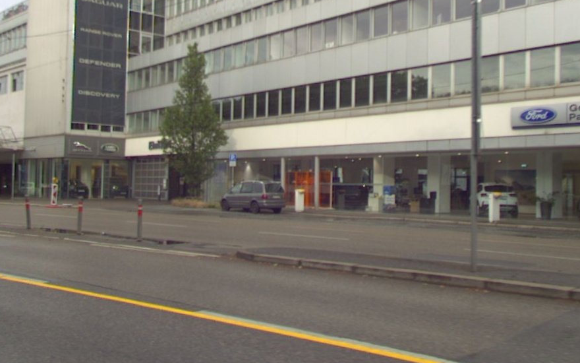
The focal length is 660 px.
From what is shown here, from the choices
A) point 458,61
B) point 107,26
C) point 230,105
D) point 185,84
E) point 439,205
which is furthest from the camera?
point 107,26

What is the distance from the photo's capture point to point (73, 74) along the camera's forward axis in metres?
52.4

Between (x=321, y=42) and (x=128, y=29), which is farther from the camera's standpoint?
(x=128, y=29)

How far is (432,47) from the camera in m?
31.8

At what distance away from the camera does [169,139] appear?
40998 mm

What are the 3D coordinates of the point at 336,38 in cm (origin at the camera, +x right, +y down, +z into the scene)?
(290, -881, 4155)

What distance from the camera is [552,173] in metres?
31.4

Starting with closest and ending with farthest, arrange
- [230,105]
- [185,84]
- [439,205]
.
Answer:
[439,205]
[185,84]
[230,105]

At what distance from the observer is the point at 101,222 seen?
22936mm

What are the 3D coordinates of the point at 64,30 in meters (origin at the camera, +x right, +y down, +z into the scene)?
(-18.37, -11.92, 52.11)

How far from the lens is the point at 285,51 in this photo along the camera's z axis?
140 feet

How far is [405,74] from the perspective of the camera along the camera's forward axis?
34.6 metres

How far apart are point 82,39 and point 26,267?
151 ft

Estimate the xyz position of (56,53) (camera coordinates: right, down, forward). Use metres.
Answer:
(-19.41, -10.27, 53.01)

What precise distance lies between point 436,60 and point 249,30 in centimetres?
1519

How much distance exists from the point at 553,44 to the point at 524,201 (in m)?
13.5

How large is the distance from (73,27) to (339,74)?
26483 mm

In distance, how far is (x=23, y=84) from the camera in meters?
58.4

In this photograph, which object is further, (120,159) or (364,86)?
(120,159)

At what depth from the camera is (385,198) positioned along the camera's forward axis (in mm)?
39033

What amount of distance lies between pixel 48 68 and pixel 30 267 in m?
47.7

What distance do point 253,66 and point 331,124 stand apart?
8423 mm

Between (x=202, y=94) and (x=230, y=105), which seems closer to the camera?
(x=202, y=94)
